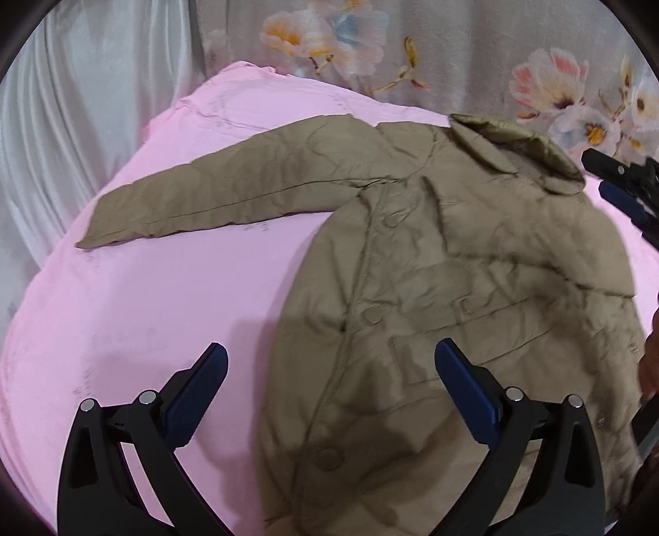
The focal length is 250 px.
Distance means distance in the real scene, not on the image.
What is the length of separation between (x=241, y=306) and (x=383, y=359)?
11.1 centimetres

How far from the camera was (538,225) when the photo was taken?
0.23 metres

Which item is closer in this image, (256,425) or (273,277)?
(256,425)

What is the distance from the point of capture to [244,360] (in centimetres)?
16.0

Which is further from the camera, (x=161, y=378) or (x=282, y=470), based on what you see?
(x=161, y=378)

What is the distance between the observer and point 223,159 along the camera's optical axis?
0.29 meters

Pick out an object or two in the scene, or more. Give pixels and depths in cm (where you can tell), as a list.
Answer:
- shiny white curtain [62, 124]
- tan quilted jacket [432, 288]: 17.7 cm
- collar [507, 153]: 31.8 cm
- pink sheet [144, 309]: 17.8 cm

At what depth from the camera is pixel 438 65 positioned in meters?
0.34

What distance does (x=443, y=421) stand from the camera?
0.376ft

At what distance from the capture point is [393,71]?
39.5 cm

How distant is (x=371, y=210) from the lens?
226 mm

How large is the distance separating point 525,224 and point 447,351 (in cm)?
24.1

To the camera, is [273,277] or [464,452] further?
[273,277]

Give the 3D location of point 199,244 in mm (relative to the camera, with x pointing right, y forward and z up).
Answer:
(-126, 225, 23)

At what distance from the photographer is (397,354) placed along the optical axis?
0.15 metres

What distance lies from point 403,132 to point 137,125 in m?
0.46

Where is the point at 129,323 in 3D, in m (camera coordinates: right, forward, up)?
(-0.174, 0.168, -0.048)

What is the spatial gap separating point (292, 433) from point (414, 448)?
68mm
